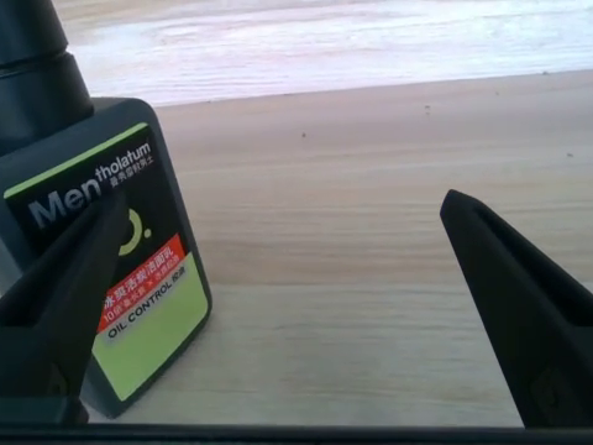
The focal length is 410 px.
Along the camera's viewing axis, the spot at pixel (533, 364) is 8.5 centimeters out.
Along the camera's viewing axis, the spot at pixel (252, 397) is 15.2 centimeters out.
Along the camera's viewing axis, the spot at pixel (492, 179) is 26.6 centimeters out.
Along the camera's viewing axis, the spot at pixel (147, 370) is 15.1 centimeters out.
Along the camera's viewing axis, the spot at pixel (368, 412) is 14.5 centimeters out.
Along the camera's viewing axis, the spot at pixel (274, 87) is 44.7 centimeters out.
